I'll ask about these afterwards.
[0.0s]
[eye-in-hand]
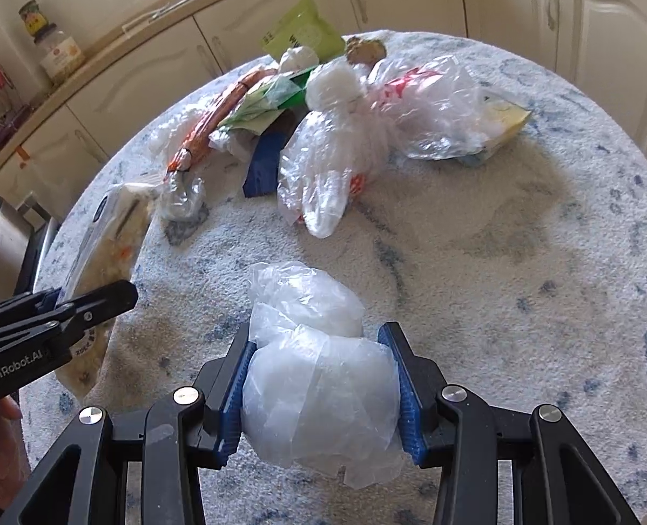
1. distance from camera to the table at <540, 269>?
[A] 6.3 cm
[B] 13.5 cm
B
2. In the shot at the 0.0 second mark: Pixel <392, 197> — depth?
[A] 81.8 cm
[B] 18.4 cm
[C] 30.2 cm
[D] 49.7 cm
B
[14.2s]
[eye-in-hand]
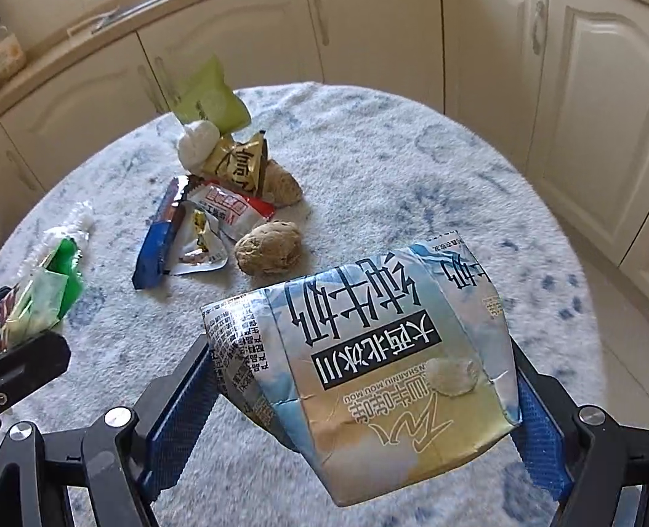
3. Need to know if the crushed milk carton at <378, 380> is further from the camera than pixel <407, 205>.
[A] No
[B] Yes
A
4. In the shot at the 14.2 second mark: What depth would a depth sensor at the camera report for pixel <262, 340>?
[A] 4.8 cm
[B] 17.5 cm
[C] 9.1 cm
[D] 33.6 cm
C
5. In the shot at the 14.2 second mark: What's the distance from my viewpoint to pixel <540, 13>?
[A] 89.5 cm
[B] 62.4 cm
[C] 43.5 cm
B
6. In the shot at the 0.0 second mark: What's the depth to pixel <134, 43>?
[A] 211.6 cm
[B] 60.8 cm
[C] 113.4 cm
B
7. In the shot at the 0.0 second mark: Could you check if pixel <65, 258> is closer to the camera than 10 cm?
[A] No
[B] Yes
A
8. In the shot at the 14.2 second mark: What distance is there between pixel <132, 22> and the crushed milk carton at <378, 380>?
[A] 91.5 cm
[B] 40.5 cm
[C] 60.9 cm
A
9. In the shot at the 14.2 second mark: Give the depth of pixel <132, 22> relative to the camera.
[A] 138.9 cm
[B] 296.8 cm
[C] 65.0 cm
C
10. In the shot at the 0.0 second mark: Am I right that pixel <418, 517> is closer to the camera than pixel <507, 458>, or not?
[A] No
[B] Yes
A
